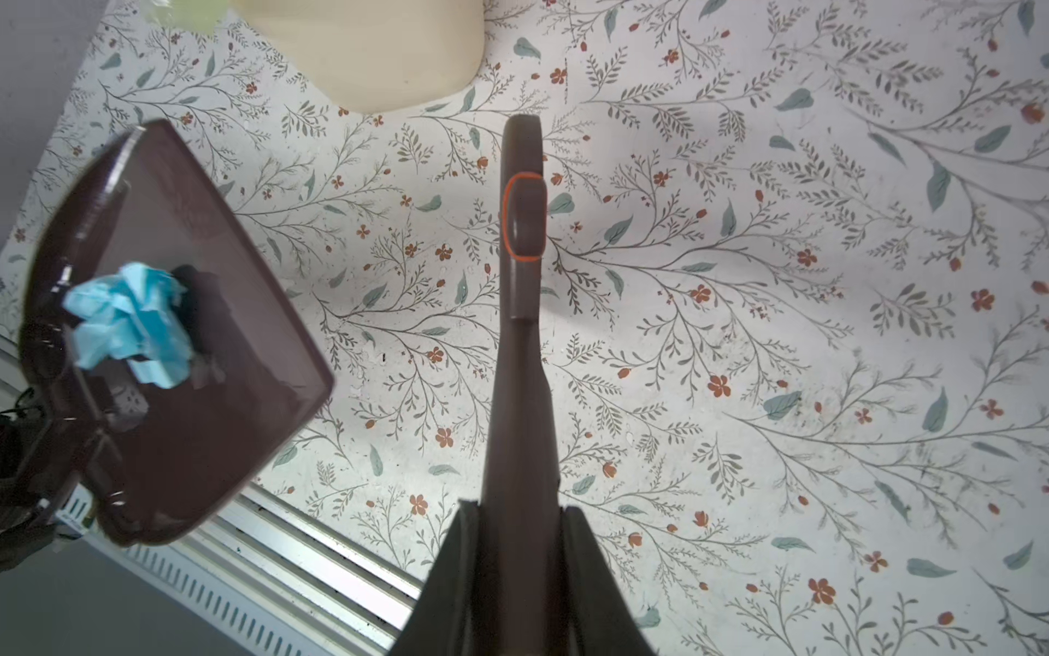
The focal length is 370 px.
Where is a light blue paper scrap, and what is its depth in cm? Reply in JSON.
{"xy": [127, 324], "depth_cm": 16.1}
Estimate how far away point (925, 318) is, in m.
0.295
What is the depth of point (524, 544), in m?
0.077
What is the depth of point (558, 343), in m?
0.341
